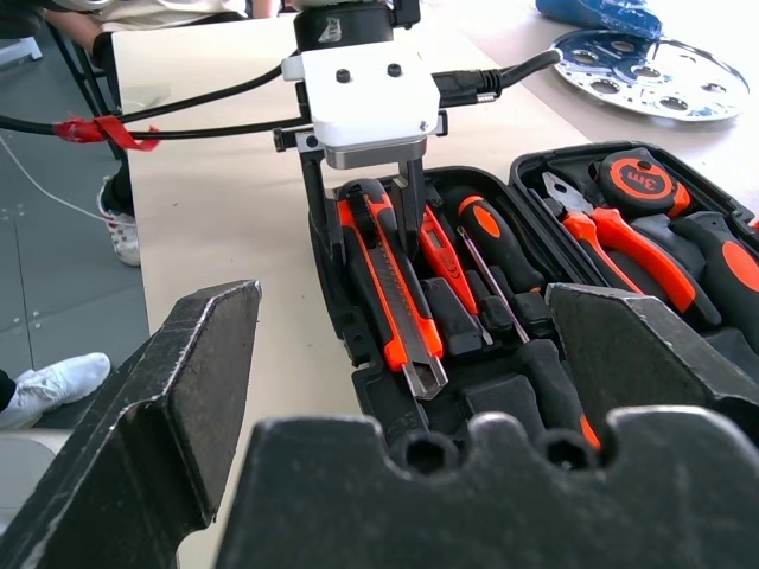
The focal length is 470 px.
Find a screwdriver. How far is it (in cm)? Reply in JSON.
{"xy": [483, 222], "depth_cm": 29.4}
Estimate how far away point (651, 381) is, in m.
0.068
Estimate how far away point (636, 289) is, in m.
0.262
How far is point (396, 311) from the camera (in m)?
0.246
